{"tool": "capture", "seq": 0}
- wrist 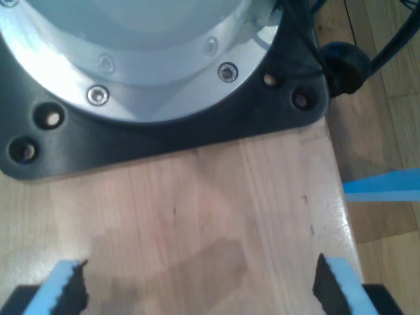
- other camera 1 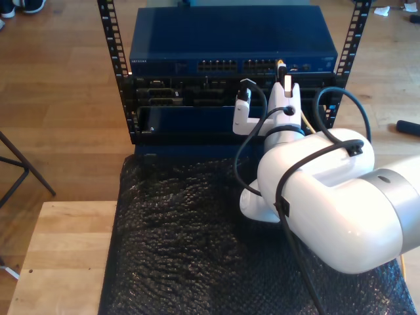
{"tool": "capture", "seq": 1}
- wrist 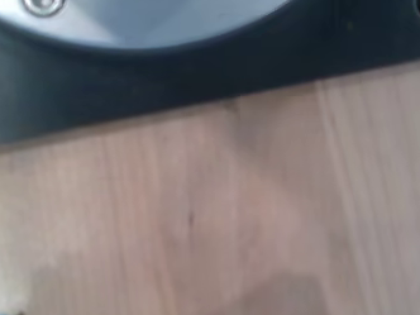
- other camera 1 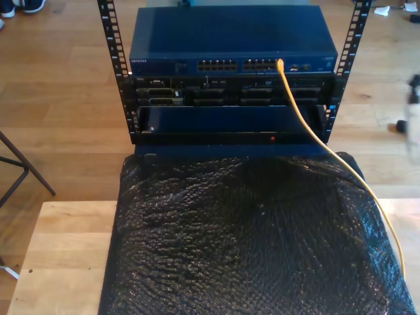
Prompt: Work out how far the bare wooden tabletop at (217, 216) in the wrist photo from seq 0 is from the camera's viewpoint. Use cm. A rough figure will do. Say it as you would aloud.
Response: eighteen centimetres

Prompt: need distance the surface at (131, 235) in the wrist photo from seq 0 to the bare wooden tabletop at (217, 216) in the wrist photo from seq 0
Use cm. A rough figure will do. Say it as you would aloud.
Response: four centimetres

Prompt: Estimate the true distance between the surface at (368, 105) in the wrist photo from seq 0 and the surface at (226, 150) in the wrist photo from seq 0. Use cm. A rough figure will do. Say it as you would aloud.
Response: ninety-eight centimetres

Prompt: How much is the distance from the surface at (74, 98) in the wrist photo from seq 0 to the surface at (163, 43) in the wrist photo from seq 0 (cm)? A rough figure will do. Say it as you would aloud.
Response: seven centimetres

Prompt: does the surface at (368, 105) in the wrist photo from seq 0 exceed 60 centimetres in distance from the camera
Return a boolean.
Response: true

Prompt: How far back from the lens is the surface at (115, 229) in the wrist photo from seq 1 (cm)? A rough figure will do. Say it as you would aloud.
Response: eighteen centimetres

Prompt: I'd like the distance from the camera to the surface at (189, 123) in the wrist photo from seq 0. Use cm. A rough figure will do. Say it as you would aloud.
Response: sixteen centimetres

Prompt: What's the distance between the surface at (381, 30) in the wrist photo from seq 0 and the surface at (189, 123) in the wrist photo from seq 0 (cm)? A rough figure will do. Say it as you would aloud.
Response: one hundred nine centimetres

